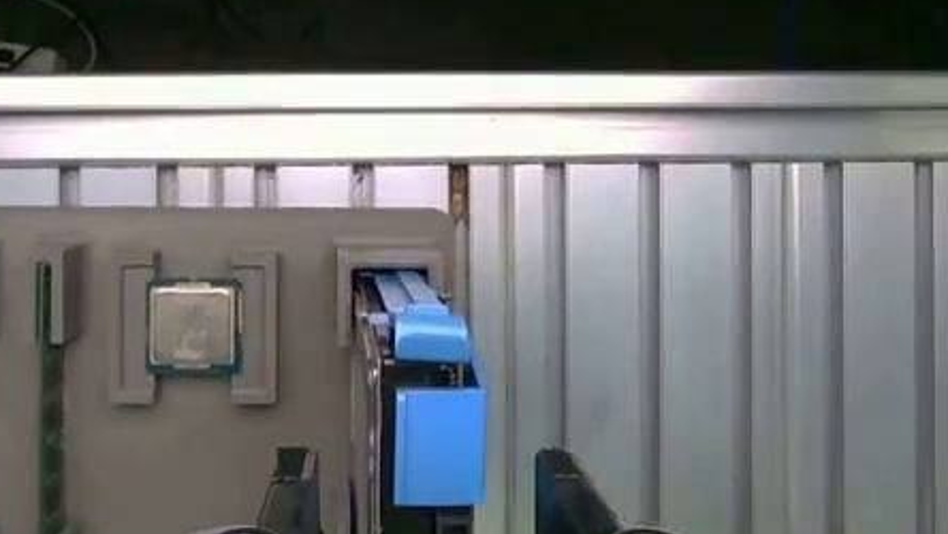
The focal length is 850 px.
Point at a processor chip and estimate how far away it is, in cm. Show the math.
Pixel: (193, 315)
Opposite edges: (148, 326), (240, 326)
Apparent size = 240 - 148 = 92 px
True size ≈ 3.5 cm
Distance = focal length × true size / apparent size = 850 × 3.5 / 92 = 32.3 cm
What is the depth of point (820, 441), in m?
0.36
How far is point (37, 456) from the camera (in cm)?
30.6
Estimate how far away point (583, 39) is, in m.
1.20
